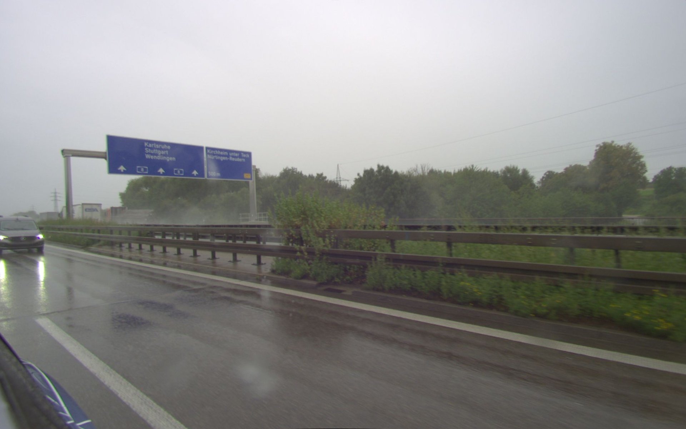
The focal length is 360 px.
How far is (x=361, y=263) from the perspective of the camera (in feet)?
24.6

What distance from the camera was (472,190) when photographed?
50289mm

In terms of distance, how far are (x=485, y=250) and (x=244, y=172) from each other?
139ft

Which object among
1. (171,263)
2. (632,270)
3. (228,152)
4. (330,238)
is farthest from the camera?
(228,152)

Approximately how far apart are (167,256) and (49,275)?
13.0 ft

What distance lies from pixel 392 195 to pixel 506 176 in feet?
134

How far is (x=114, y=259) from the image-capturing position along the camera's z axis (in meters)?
14.2

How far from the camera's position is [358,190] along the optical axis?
53058 millimetres

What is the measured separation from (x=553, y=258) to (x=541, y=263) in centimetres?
134

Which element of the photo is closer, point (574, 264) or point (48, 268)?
point (574, 264)

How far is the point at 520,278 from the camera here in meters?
5.42

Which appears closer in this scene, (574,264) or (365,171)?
(574,264)

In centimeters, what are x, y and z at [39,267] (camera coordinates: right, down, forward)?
(-989, 175, 1184)

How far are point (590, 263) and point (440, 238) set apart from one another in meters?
2.28

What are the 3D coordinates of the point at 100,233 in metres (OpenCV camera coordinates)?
(-15.08, 1.26, 22.64)

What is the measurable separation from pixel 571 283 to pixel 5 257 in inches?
981

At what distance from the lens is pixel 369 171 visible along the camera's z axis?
5394 cm

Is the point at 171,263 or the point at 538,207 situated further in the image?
the point at 538,207

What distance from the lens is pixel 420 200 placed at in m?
53.9

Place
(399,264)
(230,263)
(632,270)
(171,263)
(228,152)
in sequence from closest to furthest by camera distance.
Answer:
(632,270) → (399,264) → (230,263) → (171,263) → (228,152)

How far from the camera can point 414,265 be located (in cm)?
679

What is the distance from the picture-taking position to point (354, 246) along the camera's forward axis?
924 cm

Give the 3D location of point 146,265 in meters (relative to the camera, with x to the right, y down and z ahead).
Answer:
(-6.33, 1.68, 11.81)
